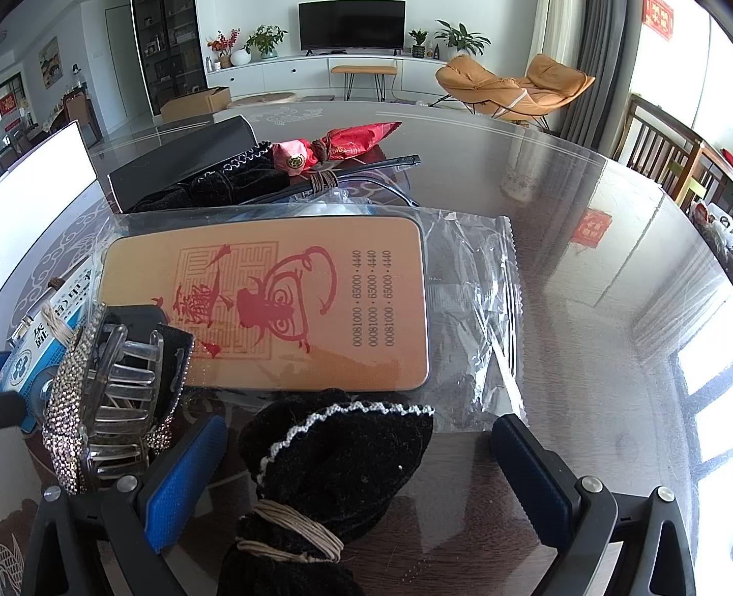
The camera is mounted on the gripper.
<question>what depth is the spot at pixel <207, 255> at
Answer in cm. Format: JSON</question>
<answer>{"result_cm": 12.0}</answer>
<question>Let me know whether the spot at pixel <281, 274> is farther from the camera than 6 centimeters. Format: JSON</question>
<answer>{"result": true}</answer>
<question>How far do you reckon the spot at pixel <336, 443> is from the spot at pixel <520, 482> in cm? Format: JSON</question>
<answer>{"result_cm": 6.0}</answer>
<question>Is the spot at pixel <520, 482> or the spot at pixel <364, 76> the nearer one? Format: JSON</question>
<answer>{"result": "spot at pixel <520, 482>"}</answer>
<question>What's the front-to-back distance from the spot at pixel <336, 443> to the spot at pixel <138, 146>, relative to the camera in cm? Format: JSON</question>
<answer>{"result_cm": 26.0}</answer>
